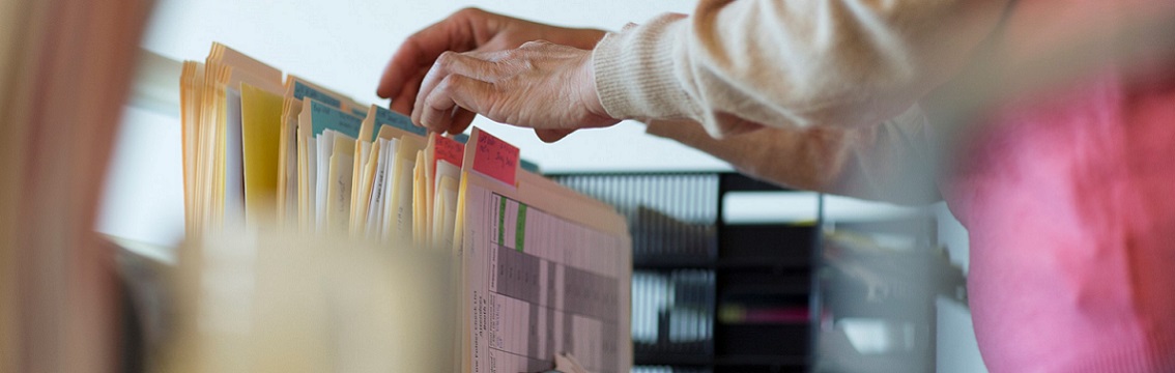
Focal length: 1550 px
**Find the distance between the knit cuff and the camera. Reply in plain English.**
The camera sees the knit cuff at a depth of 115.4 cm.

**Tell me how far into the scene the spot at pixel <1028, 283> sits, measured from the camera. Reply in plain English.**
The spot at pixel <1028, 283> is at a depth of 109.3 cm.

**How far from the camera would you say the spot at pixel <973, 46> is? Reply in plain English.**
The depth of the spot at pixel <973, 46> is 108.4 cm.

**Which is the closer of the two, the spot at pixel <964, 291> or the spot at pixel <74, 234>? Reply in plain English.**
From the camera's viewpoint, the closer of the spot at pixel <964, 291> and the spot at pixel <74, 234> is the spot at pixel <74, 234>.

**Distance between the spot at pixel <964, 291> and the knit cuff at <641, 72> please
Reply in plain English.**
From the spot at pixel <964, 291> to the knit cuff at <641, 72> it is 29.1 cm.

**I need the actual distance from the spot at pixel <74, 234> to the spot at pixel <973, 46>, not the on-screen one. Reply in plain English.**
From the spot at pixel <74, 234> to the spot at pixel <973, 46> it is 61.1 cm.

